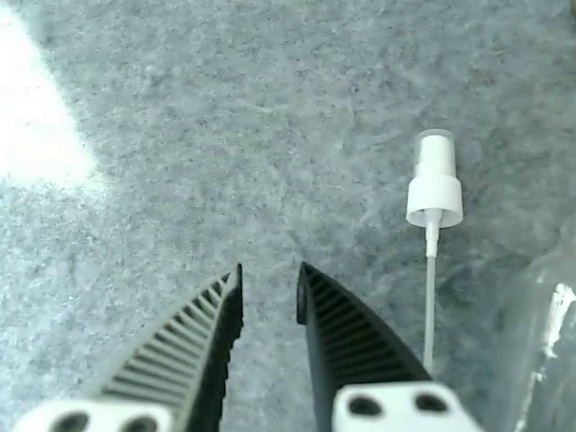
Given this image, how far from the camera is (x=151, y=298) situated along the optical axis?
183mm

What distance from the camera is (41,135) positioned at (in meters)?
0.21

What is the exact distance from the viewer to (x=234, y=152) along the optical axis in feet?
0.64

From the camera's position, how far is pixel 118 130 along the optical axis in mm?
204

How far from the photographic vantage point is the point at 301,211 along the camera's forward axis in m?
0.18

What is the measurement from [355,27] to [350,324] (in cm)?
15.9

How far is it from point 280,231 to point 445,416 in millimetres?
119

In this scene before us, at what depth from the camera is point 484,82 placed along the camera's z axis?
0.617ft

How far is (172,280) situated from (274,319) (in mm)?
50

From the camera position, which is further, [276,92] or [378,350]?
[276,92]

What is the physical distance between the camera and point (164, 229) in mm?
190

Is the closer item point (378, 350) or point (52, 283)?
point (378, 350)

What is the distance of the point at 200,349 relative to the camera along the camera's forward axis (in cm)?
9.3

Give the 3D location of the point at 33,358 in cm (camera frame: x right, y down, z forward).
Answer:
(-11.6, 6.3, 18.5)

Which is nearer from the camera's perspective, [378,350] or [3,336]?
[378,350]

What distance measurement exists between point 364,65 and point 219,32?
7.6cm

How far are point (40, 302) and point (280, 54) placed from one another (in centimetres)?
16.5

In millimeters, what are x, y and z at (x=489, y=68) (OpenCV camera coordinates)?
(93, -70, 189)

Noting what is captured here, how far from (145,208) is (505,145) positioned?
0.17 meters

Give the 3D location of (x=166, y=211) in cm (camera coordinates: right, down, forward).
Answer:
(-5.7, -0.4, 19.1)

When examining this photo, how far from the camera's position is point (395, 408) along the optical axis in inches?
2.83
